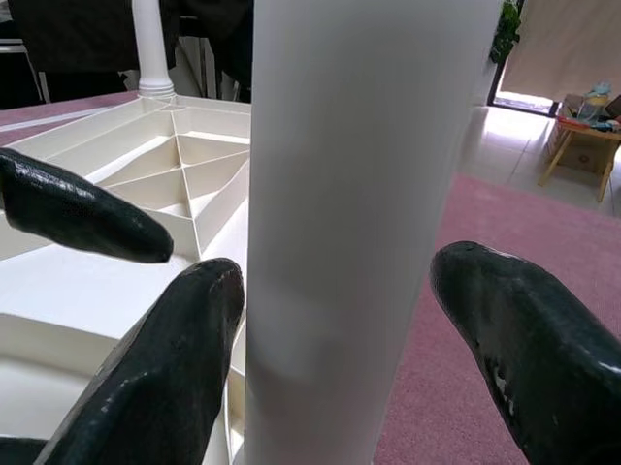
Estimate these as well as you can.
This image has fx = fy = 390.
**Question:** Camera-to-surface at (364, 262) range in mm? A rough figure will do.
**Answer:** The depth is 74mm.

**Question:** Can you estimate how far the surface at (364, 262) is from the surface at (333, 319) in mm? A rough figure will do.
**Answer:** About 14mm apart.

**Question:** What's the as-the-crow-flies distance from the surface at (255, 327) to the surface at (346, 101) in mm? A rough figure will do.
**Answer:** The distance is about 56mm.

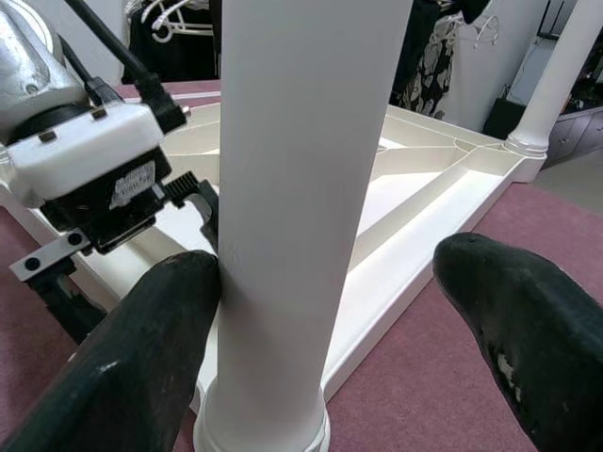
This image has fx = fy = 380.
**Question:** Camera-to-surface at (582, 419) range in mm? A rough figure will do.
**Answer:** The depth is 57mm.

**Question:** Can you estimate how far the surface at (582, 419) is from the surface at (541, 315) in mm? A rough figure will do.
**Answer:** About 15mm apart.

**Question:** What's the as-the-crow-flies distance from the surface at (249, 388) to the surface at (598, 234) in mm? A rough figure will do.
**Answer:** The distance is about 489mm.

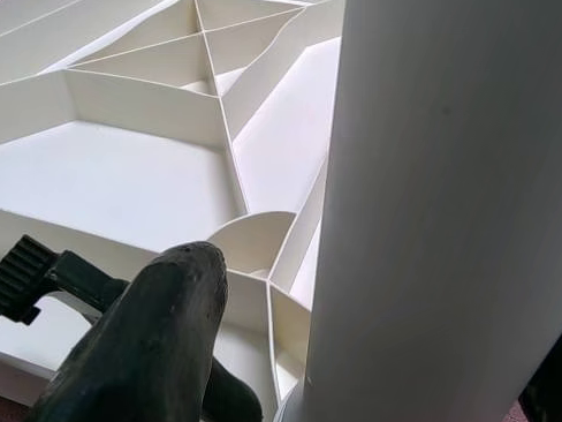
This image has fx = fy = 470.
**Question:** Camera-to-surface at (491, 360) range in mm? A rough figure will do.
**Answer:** The depth is 59mm.

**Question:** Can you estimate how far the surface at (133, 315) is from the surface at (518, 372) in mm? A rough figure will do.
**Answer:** About 55mm apart.

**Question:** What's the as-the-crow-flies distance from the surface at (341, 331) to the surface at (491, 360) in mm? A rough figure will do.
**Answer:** The distance is about 21mm.

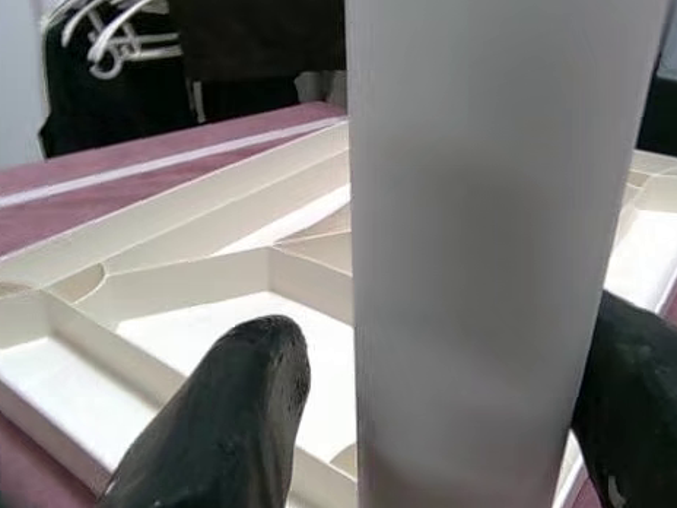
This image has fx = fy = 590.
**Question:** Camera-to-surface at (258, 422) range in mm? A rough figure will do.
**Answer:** The depth is 68mm.

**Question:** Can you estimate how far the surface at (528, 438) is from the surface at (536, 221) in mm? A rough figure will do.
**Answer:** About 30mm apart.

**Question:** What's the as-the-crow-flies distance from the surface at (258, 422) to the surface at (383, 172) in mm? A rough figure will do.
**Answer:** The distance is about 32mm.

